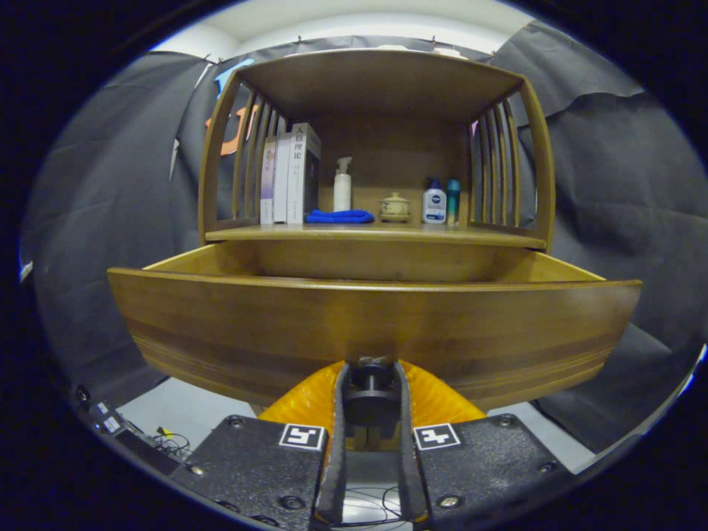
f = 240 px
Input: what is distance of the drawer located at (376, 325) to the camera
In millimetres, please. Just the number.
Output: 134
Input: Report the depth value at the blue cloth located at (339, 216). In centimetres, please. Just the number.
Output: 49.8
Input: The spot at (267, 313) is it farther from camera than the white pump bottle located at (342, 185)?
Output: No
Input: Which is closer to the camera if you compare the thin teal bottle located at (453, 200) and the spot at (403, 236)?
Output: spot at (403, 236)
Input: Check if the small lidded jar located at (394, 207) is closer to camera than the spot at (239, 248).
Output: No
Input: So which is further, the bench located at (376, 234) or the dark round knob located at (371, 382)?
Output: bench
